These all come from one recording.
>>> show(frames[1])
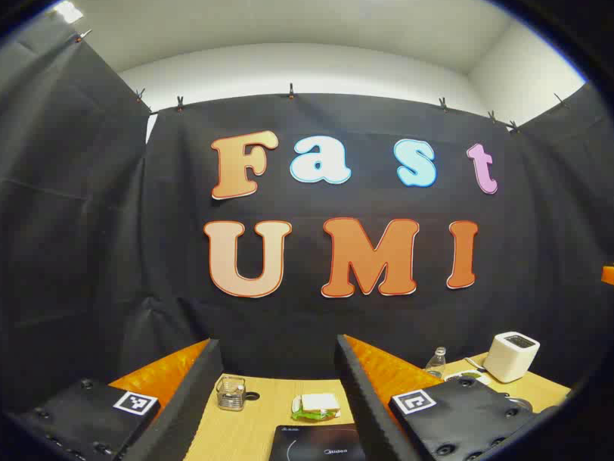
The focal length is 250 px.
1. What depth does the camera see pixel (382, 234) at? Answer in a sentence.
Pixel (382, 234) sits about 83.7 centimetres away.
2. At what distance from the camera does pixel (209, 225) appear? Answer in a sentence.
It's 81.9 centimetres away.
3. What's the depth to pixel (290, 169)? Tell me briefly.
Roughly 86.1 centimetres.
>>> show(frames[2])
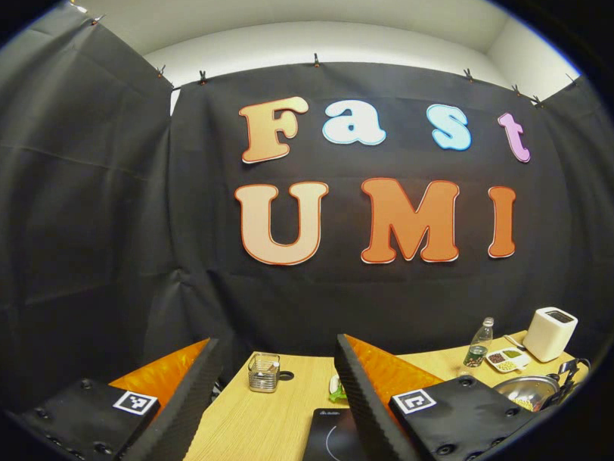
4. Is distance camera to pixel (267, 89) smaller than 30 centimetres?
No.
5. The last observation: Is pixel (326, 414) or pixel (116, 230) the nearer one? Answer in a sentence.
I'd say pixel (326, 414).
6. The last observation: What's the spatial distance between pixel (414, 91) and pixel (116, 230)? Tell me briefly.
120.1 centimetres
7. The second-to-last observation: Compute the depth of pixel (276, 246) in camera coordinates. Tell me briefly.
Estimated at 81.4 centimetres.
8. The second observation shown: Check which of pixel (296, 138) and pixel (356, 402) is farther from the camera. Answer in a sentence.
That would be pixel (296, 138).
